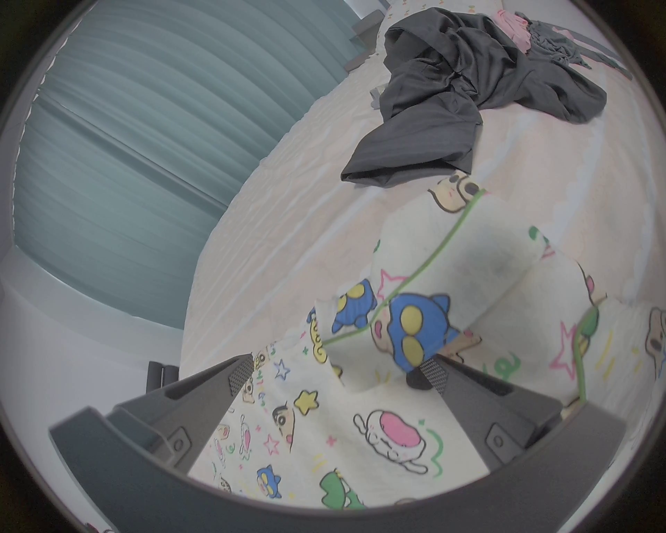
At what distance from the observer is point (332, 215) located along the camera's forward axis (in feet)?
0.724

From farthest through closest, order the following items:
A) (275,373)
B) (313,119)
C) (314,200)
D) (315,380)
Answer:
(313,119)
(314,200)
(275,373)
(315,380)

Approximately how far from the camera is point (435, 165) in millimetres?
131

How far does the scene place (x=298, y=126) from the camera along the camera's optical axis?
26.22 inches

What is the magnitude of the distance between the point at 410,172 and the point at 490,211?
10.7 cm

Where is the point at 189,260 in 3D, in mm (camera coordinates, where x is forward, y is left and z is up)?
(1298, 1240, 54)

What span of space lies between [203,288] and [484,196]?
77.9 centimetres

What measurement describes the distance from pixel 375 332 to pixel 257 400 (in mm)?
182

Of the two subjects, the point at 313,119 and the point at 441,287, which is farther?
the point at 313,119

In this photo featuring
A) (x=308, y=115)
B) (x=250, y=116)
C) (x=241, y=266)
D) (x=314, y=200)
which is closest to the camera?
(x=314, y=200)

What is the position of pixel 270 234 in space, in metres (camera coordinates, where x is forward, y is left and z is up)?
(0.330, 0.118, 0.062)

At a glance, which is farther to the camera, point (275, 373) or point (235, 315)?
point (235, 315)

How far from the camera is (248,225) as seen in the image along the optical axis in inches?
18.02

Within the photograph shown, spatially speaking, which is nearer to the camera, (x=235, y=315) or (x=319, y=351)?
(x=319, y=351)

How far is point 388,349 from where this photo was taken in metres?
0.095

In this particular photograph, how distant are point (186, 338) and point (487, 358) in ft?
2.857

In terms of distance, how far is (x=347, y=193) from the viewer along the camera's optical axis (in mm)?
219

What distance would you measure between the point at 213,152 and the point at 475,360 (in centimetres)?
141.7

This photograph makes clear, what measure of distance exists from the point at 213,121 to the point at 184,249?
99.7 cm

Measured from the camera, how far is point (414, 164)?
5.51 inches

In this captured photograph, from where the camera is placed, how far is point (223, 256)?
52.3 centimetres

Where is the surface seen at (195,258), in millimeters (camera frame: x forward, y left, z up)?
(1310, 1180, 71)

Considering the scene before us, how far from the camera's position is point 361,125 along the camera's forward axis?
0.273 metres
